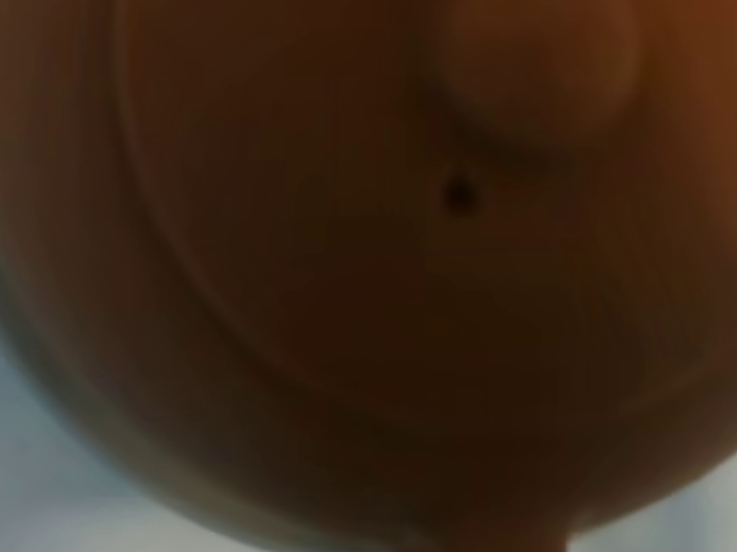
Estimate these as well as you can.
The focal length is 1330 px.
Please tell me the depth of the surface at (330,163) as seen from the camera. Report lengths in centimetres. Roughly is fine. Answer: 9 centimeters
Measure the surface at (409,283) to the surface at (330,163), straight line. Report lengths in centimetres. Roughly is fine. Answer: 1 centimeter
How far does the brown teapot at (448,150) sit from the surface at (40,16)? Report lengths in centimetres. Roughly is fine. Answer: 3 centimeters
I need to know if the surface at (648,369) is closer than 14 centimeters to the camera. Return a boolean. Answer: true
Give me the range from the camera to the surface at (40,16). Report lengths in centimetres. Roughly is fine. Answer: 11 centimeters
